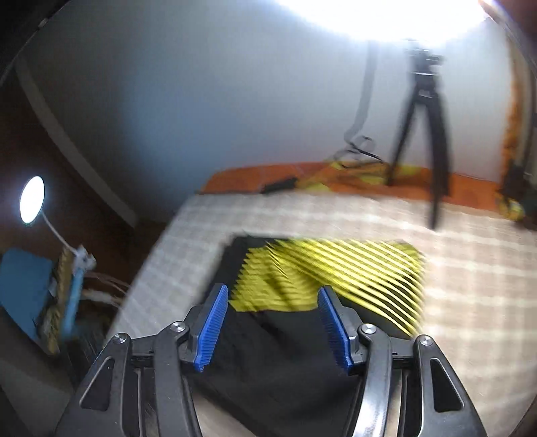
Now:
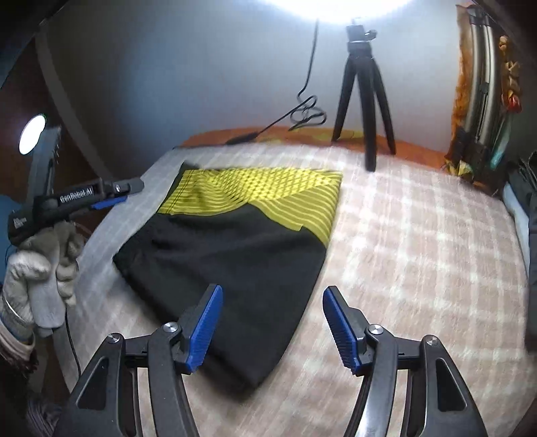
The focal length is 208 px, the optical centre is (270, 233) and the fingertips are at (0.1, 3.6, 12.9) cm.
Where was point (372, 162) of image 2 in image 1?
[436, 220]
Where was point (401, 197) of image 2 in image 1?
[468, 262]
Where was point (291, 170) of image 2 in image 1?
[366, 244]
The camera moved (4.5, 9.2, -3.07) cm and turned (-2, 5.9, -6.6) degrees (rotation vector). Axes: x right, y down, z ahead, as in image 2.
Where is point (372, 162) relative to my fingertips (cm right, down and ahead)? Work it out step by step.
Same point in image 1: (436, 220)
Lens distortion: too large to triangulate
Depth ≈ 23.8 cm
Right of the camera ≈ 13.4 cm
Down from the camera ≈ -9.3 cm
From the fingertips = (right, down, depth) - fingertips = (13.4, -9.3, 23.8) - (0.1, 3.6, 12.9) = (13.3, -12.9, 10.9) cm
Would closing now pinch that exact spot? no
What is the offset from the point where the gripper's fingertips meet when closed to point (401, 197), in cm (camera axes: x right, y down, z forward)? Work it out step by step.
Same point in image 1: (468, 262)
Lens distortion: too large to triangulate
Depth ≈ 20.0 cm
Right of the camera ≈ 15.0 cm
Down from the camera ≈ -4.1 cm
From the fingertips = (right, down, depth) - fingertips = (15.0, -4.1, 20.0) - (0.1, 3.6, 12.9) = (14.9, -7.7, 7.1) cm
Would closing now pinch that exact spot? no
